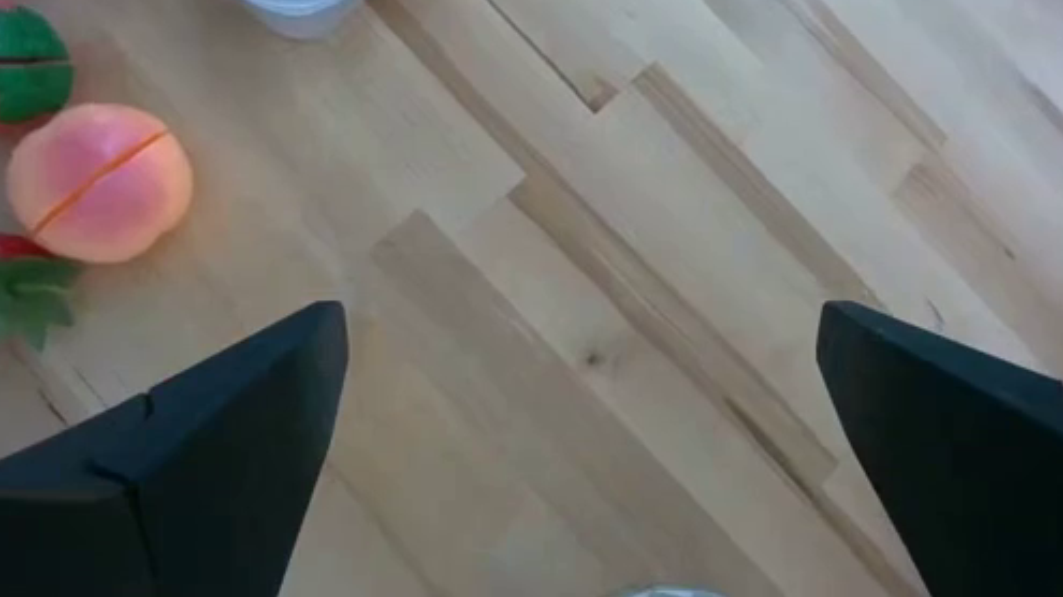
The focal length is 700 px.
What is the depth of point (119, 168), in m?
0.219
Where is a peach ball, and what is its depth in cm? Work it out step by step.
Location: (99, 172)
Edges: (53, 120), (147, 246)
Span in pixels = √((147 − 53)² + (246 − 120)²) = 157 px
Physical span ≈ 4.9 cm
Depth = focal length × physical span ÷ span in pixels = 700 × 4.9 ÷ 157 = 21.8 cm
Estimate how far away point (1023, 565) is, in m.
0.071
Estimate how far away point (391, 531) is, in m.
0.254
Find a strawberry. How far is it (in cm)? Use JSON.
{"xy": [5, 280], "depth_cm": 21.7}
